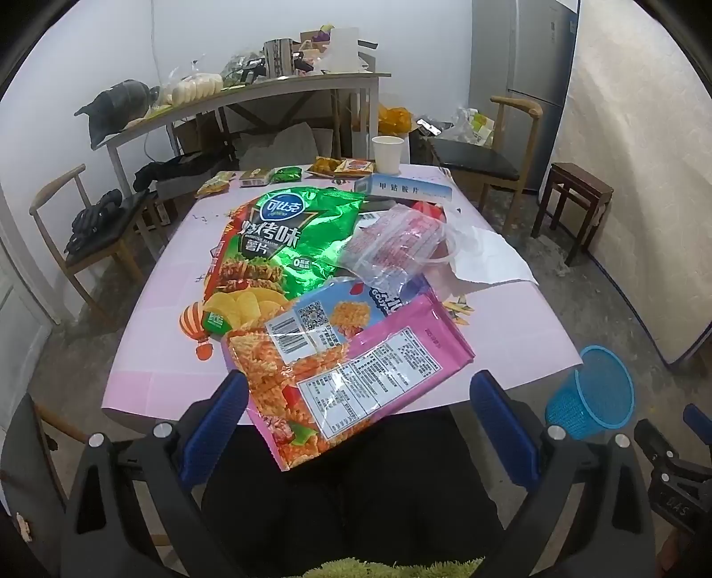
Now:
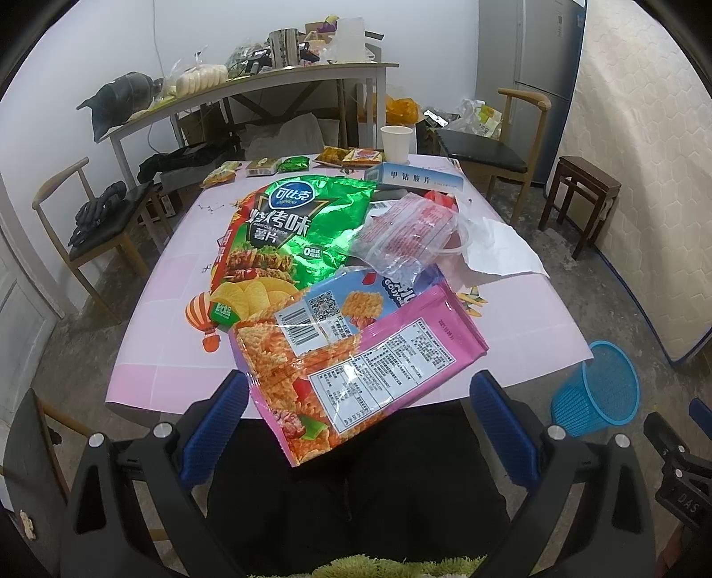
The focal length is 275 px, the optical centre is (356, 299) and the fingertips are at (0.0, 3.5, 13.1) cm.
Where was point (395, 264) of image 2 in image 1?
[382, 274]
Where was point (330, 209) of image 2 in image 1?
[320, 221]
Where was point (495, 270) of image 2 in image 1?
[483, 278]
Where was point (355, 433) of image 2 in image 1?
[343, 439]
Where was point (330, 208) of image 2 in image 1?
[320, 219]
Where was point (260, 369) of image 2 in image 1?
[251, 377]
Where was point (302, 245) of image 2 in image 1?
[292, 256]
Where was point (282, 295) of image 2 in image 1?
[273, 304]
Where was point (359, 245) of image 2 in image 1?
[347, 256]
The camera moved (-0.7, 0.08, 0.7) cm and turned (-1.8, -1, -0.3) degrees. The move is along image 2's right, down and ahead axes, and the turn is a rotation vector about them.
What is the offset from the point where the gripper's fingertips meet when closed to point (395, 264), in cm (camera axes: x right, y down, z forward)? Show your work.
In image 1: (382, 274)
Lens distortion: small
Without the rotation = (382, 274) rotated by (1.8, 1, 0.3) degrees = (387, 265)
Parallax in x = 387 - 395 = -8 px, too small to triangulate
Depth by eye ≈ 25.5 cm
Right of the camera = (x - centre x) · depth / focal length = (395 - 356) · 25.5 / 275 = 3.6 cm
Down from the camera = (y - centre y) · depth / focal length = (264 - 299) · 25.5 / 275 = -3.2 cm
From the fingertips = (right, down, depth) - fingertips = (3.6, -3.2, 25.5) - (0.0, 3.5, 13.1) = (3.6, -6.7, 12.4) cm
Is that point where the fingertips would close? no
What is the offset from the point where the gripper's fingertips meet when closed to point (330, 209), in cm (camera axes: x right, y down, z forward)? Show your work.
In image 1: (320, 221)
Lens distortion: small
Without the rotation = (320, 221) rotated by (1.8, 1, 0.3) degrees = (325, 212)
Parallax in x = 325 - 330 = -5 px, too small to triangulate
Depth by eye ≈ 29.3 cm
Right of the camera ≈ -2.8 cm
Down from the camera ≈ -10.0 cm
From the fingertips = (right, down, depth) - fingertips = (-2.8, -10.0, 29.3) - (0.0, 3.5, 13.1) = (-2.8, -13.5, 16.2) cm
Is that point where the fingertips would close? no
